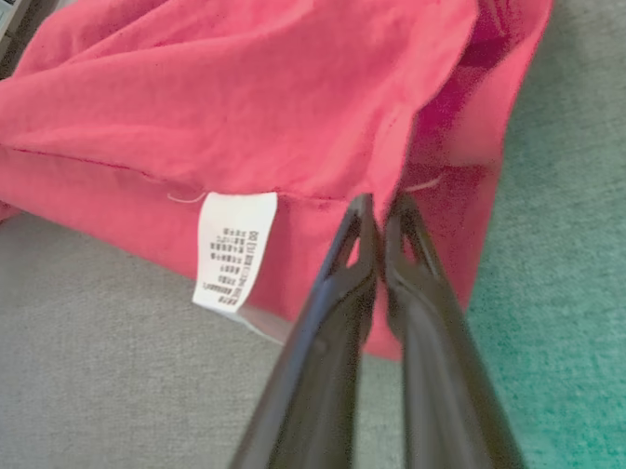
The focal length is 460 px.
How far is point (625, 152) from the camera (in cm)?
10.6
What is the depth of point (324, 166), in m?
0.128
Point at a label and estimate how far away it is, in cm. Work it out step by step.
Pixel: (237, 216)
Edges: (223, 313), (240, 195)
Apparent size = √((240 − 223)² + (313 − 195)²) = 119 px
Actual size ≈ 3.3 cm
Distance = focal length × actual size / apparent size = 460 × 3.3 / 119 = 12.8 cm
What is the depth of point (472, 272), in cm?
11.4
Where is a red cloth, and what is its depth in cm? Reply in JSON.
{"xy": [303, 74], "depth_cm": 13.2}
